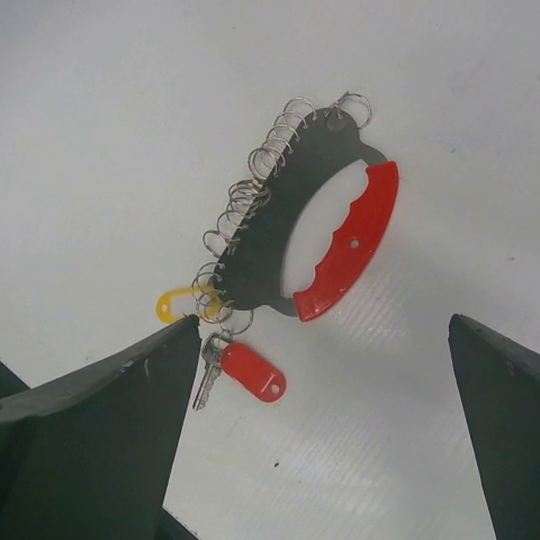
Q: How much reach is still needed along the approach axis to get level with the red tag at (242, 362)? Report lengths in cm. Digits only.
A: 5.7
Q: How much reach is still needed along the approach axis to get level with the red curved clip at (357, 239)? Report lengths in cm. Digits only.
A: 11.7
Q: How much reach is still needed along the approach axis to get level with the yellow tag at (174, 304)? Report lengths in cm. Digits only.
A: 9.6
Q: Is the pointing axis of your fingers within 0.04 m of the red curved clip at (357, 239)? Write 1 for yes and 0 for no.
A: 0
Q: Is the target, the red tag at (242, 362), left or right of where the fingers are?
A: left
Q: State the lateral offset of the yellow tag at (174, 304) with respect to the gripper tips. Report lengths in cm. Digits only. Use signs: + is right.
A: -10.4
